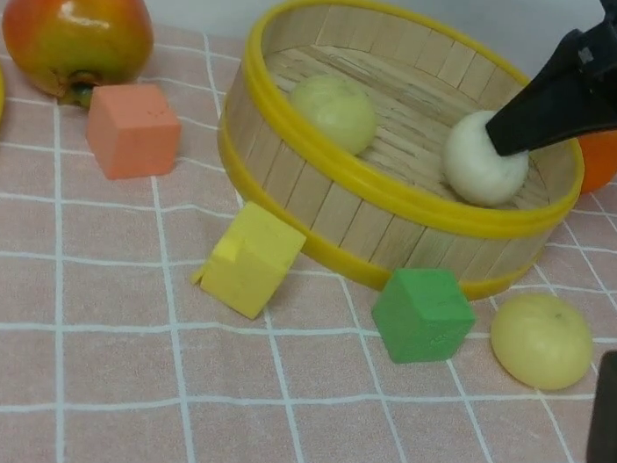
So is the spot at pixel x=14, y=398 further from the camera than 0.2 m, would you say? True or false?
True.
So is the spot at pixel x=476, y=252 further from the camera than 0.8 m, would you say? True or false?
False.
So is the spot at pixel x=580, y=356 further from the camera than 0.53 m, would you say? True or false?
False.
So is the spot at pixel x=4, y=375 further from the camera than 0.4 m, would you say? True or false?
False.
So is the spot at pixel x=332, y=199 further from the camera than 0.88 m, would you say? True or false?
False.
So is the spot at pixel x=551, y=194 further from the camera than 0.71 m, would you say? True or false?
False.
